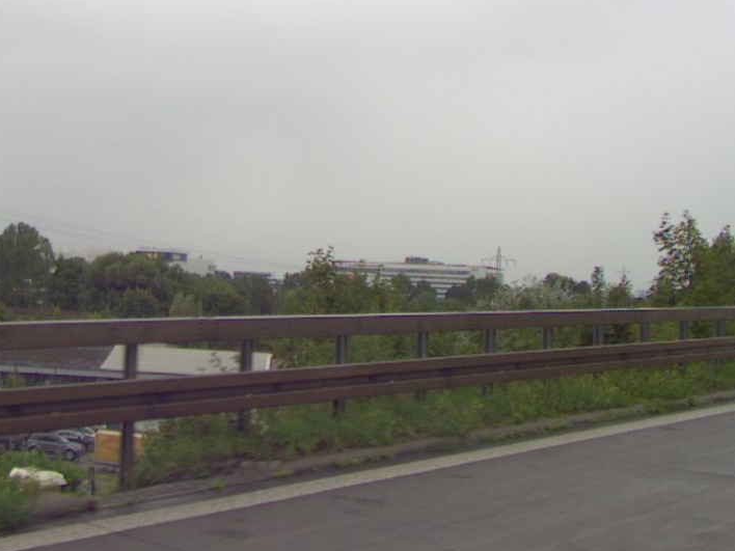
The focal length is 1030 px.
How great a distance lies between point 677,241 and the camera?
28105 millimetres

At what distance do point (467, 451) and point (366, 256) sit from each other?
51.9ft

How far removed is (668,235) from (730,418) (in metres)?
17.6

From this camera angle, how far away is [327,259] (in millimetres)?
25484

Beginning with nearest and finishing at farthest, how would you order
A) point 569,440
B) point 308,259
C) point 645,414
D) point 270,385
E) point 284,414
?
1. point 270,385
2. point 284,414
3. point 569,440
4. point 645,414
5. point 308,259

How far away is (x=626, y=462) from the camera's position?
30.2 ft

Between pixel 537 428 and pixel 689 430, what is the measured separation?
1522 mm

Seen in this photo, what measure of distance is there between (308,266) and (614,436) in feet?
49.5

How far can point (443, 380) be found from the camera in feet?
35.1

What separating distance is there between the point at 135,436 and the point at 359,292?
17.1m

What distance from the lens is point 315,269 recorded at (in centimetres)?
2522

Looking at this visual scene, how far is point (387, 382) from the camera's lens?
9.94 meters

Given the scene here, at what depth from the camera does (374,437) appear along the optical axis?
9.42 meters

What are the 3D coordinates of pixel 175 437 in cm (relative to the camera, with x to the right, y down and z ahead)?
(-164, 134, 874)

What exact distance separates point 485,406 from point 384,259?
14.8 metres

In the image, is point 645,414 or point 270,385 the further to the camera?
point 645,414

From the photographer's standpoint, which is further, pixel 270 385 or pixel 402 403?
pixel 402 403

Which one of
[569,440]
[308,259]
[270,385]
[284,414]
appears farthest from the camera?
[308,259]

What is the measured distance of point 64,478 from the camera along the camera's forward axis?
47.3 meters

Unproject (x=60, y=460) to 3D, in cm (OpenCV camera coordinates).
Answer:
(-1681, 989, 5487)

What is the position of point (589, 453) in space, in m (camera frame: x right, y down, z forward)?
(1.81, 1.47, 9.49)

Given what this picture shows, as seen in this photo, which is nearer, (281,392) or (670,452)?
(281,392)

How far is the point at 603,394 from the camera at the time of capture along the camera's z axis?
12794 millimetres
